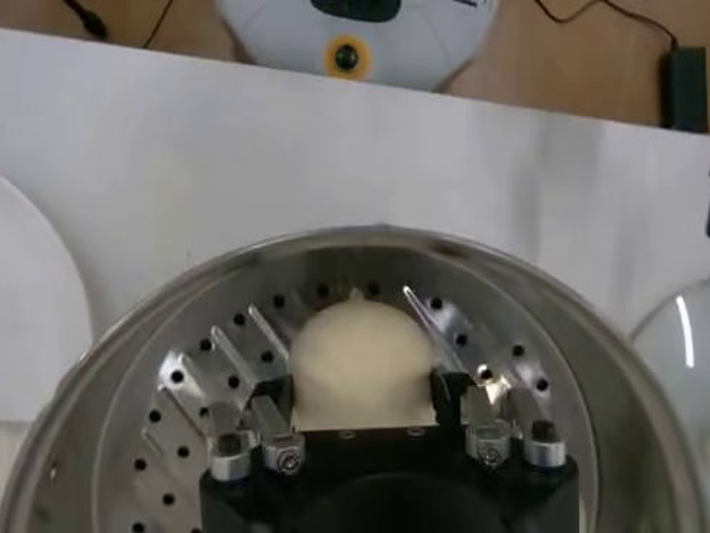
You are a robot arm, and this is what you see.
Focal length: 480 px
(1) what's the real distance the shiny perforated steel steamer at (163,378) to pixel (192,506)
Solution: ~0.074 metres
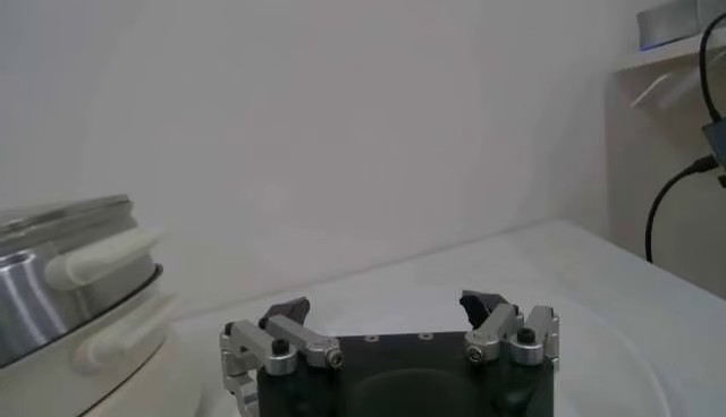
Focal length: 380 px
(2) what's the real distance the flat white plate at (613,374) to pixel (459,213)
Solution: ~0.364 metres
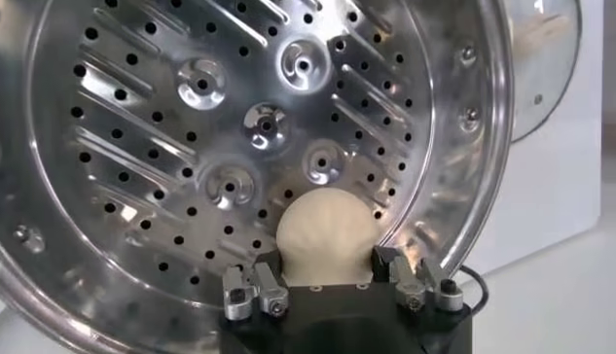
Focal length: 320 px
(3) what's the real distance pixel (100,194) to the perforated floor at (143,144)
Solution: ~0.043 metres
